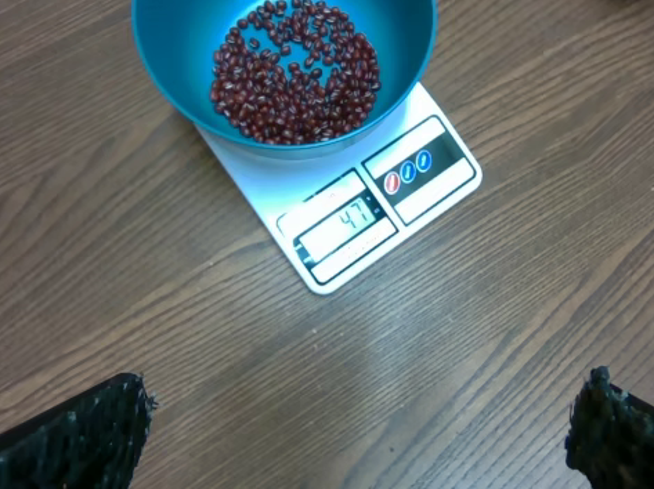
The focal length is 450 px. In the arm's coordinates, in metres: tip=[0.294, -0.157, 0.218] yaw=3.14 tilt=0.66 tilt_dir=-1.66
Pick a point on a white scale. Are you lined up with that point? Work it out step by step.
White scale: pixel (343, 203)
Where the gripper would land if lowered straight down: (344, 353)
Offset right in the image ≈ -0.003 m
Offset up in the image ≈ 0.103 m
Image right, in the arm's axes = (cos(yaw), sin(yaw)) = (cos(3.14), sin(3.14)) = (-1.000, 0.002)
Image up, in the arm's axes = (-sin(yaw), cos(yaw)) = (-0.002, -1.000)
Move = offset right · image right + offset up · image up = -0.003 · (-1.000, 0.002) + 0.103 · (-0.002, -1.000) = (0.003, -0.103) m
New position = tip + move = (0.294, -0.157) + (0.003, -0.103) = (0.297, -0.260) m
Length of the move = √(0.003² + (-0.103)²) = 0.103 m
Lined up (within 0.02 m)? 0.103 ≥ 0.02, so no
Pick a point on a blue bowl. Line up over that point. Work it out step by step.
Blue bowl: pixel (183, 20)
Where the gripper would land if lowered straight down: (344, 353)
Offset right in the image ≈ -0.105 m
Offset up in the image ≈ 0.204 m
Image right, in the arm's axes = (cos(yaw), sin(yaw)) = (cos(3.14), sin(3.14)) = (-1.000, 0.002)
Image up, in the arm's axes = (-sin(yaw), cos(yaw)) = (-0.002, -1.000)
Move = offset right · image right + offset up · image up = -0.105 · (-1.000, 0.002) + 0.204 · (-0.002, -1.000) = (0.105, -0.204) m
New position = tip + move = (0.294, -0.157) + (0.105, -0.204) = (0.399, -0.361) m
Length of the move = √(0.105² + (-0.204)²) = 0.229 m
Already lined up (within 0.02 m)? 0.229 ≥ 0.02, so no
